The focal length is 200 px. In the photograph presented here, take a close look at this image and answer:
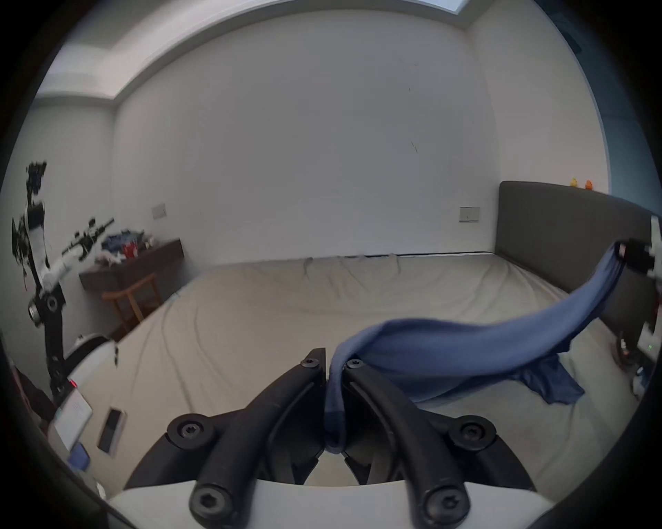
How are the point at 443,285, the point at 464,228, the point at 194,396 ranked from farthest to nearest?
the point at 464,228
the point at 443,285
the point at 194,396

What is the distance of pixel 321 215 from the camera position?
1079mm

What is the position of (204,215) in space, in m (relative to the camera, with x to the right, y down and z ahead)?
(-0.828, -0.331, 1.089)

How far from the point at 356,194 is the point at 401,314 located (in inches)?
27.83

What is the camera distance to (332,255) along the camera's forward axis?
1160 mm

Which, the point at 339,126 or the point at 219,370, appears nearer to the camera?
the point at 219,370

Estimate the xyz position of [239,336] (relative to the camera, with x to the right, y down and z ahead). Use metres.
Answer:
(-0.283, 0.218, 0.538)

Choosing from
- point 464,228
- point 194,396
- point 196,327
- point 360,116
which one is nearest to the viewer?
point 194,396

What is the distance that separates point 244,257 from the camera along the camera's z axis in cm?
118.7

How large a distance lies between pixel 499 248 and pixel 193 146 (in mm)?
2138

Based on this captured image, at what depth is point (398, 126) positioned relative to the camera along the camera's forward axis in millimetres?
874

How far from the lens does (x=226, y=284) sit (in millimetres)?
907

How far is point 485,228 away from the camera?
103.5 cm

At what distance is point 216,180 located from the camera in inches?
39.84

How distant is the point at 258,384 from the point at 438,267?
928mm

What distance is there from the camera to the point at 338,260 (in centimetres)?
109.4

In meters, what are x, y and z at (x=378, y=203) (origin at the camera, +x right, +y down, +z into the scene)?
(0.260, -0.347, 1.041)

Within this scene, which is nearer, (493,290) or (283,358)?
(283,358)

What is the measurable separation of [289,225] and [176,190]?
890 millimetres

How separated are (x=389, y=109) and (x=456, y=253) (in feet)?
3.153

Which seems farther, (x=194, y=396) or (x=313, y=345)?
(x=313, y=345)

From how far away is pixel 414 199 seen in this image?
101.8 cm

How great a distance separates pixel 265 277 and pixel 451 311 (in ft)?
2.711
